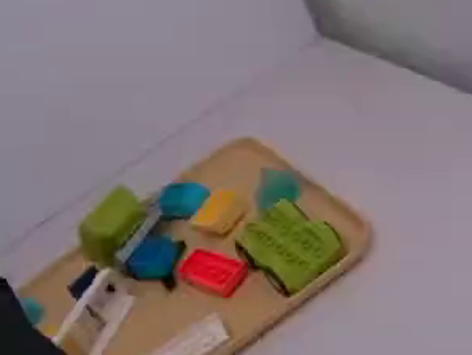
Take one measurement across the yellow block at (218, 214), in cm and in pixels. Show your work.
True size ~ 4.6 cm
Edge pixels: (206, 231), (235, 193)
Size in pixels = sqrt((235 - 206)**2 + (231 - 193)**2) = 48 px
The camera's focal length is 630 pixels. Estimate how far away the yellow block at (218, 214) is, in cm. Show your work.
Distance = focal length * true size / size in pixels = 630 * 4.6 / 48 = 60.4 cm
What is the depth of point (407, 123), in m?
0.593
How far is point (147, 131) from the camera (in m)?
0.798
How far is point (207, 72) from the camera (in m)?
0.797
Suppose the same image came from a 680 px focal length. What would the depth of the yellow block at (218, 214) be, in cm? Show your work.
Distance = focal length * true size / size in pixels = 680 * 4.6 / 48 = 65.2 cm
